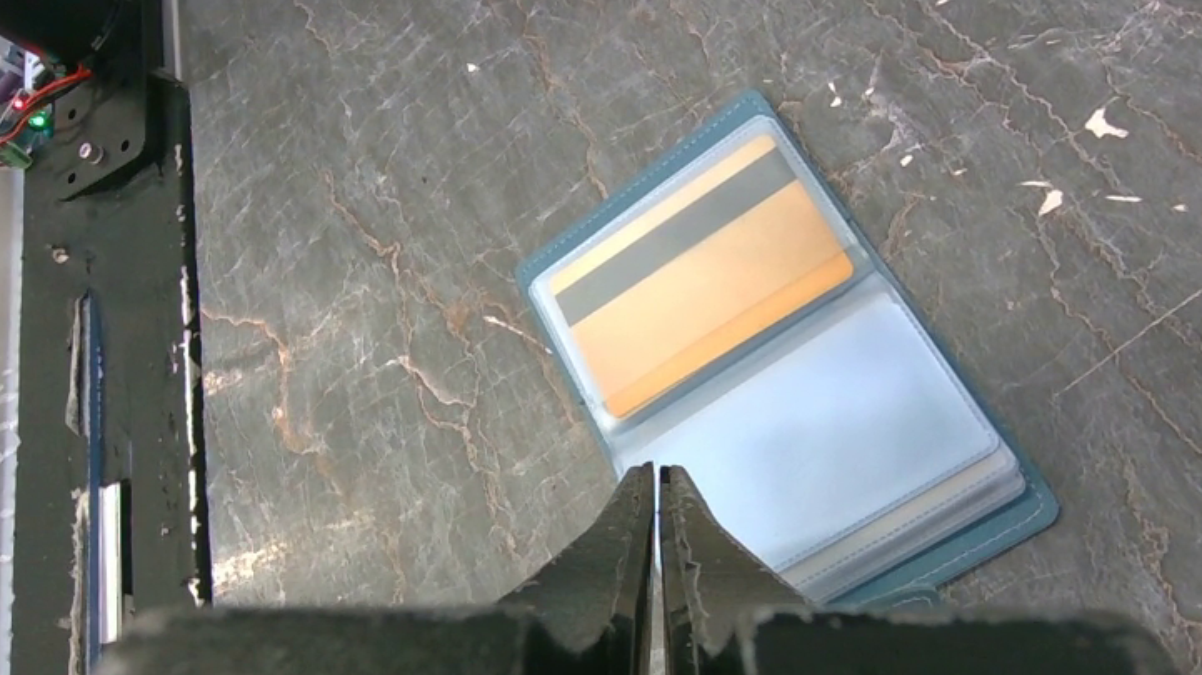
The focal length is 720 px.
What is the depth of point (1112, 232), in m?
0.191
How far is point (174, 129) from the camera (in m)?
0.358
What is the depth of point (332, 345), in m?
0.290
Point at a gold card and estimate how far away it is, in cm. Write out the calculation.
Position in the image: (727, 255)
Opposite edges: (578, 347), (812, 202)
Span in pixels = sqrt((812 - 578)**2 + (347 - 202)**2) = 275 px
True span ~ 8.5 cm
Depth = focal length * true span / span in pixels = 720 * 8.5 / 275 = 22.3 cm
